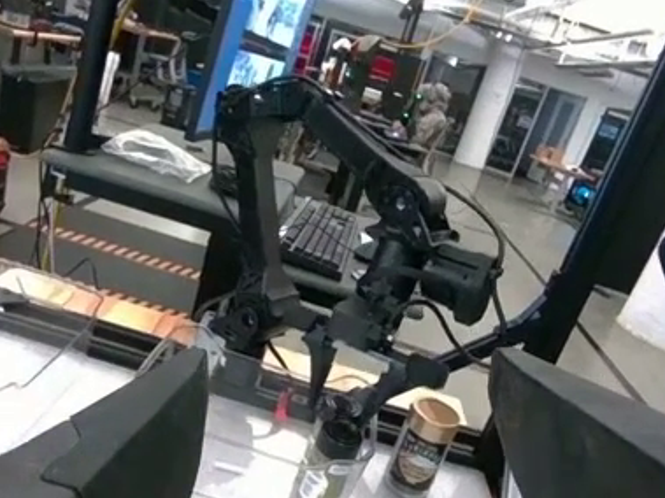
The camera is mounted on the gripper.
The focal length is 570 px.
pixel [341, 283]-pixel [390, 442] closer to camera:
Pixel [390, 442]
pixel [578, 360] z distance from camera:
3912mm
pixel [13, 21] minus pixel [630, 426] depth:
4707mm
pixel [13, 21] to pixel [341, 283] dist:
5003mm
point-to-point distance pixel [578, 360]–pixel [325, 421]:
3768mm
pixel [218, 481] depth (from camera):
604mm
pixel [325, 421] distance from lens:
582mm
